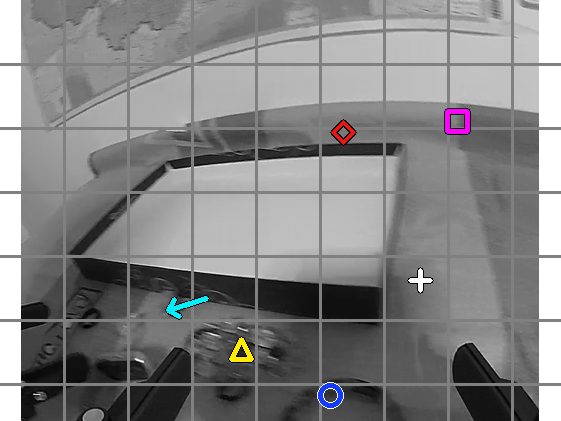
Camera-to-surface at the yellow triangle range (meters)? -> 0.172 m.
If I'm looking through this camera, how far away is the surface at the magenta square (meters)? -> 0.324 m.
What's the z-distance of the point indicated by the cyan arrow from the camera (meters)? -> 0.210 m.
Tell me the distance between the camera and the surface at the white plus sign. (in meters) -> 0.183 m.
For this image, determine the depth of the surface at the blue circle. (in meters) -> 0.137 m.
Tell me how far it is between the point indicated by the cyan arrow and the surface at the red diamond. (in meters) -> 0.294 m.
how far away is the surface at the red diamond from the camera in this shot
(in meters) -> 0.391 m.
